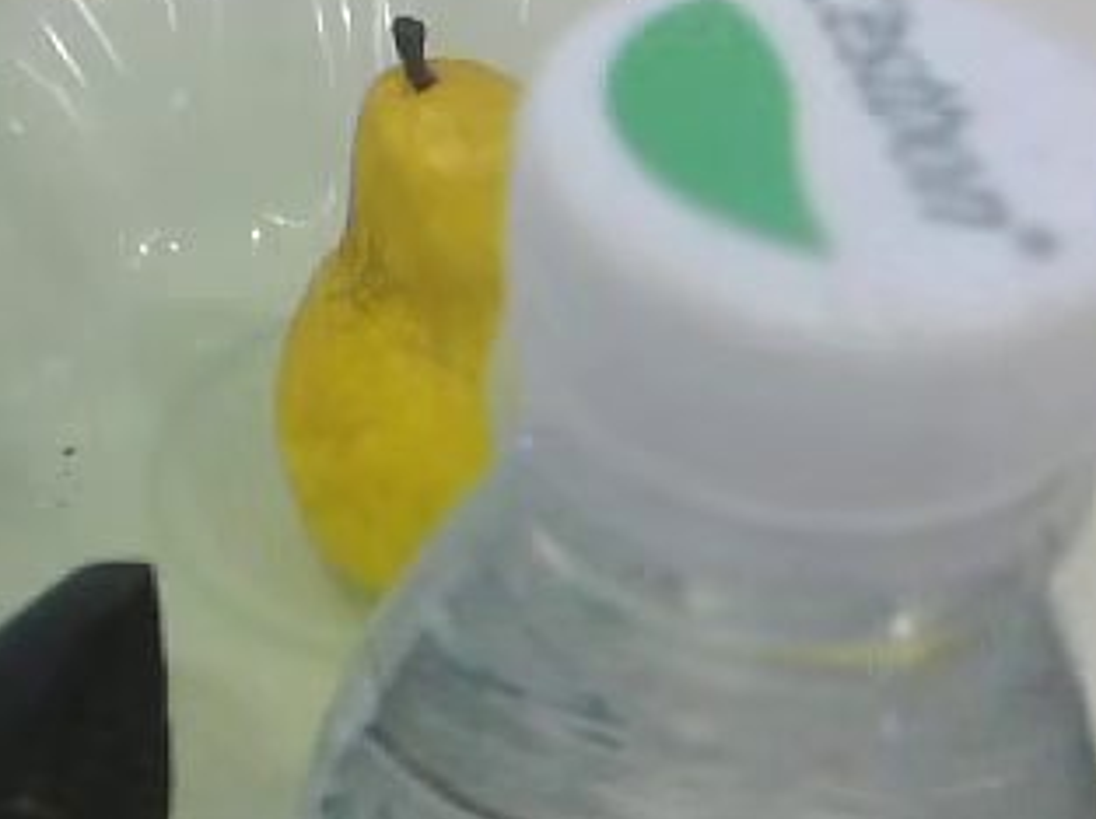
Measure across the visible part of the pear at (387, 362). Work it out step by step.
Actual span ~ 9.1 cm
Opposite edges: (367, 593), (419, 21)
Span in the image = sqrt((419 - 367)**2 + (593 - 21)**2) = 574 px
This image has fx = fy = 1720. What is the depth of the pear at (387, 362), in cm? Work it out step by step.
Depth = focal length * actual span / span in the image = 1720 * 9.1 / 574 = 27.3 cm
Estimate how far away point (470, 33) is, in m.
0.36
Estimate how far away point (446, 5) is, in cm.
36.1
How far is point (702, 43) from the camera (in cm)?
8.6
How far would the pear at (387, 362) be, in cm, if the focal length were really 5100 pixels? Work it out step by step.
Depth = focal length * actual span / span in the image = 5100 * 9.1 / 574 = 80.9 cm
